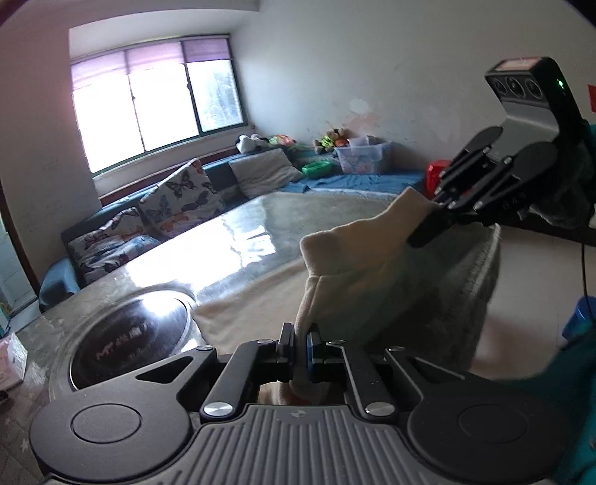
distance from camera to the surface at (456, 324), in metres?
About 0.248m from the camera.
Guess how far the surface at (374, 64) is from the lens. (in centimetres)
Estimated at 172.7cm.
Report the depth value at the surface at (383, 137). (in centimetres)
205.1cm or so.
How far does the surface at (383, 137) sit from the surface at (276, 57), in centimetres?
144.3cm
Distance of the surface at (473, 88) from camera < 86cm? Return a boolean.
False
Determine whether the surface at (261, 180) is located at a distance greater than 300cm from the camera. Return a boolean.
False
